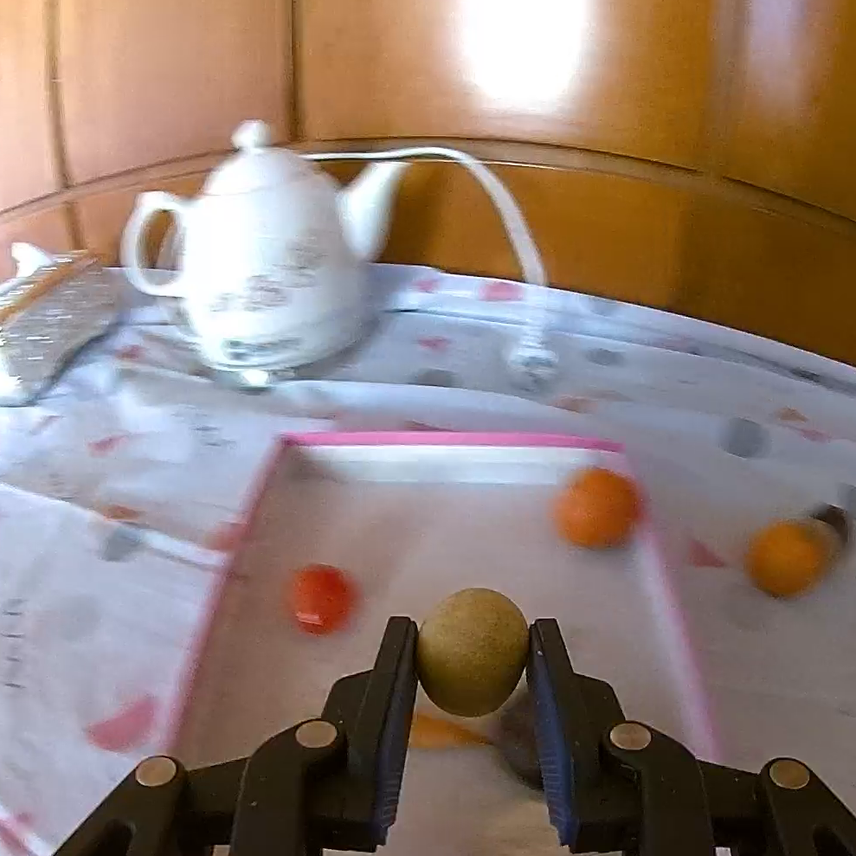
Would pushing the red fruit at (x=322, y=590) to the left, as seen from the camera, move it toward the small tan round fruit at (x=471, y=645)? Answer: no
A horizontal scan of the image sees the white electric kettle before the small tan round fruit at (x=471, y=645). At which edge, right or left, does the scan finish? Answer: right
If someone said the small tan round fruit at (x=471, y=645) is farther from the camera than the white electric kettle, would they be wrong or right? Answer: wrong
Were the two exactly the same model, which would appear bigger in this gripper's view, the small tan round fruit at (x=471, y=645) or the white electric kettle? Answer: the small tan round fruit
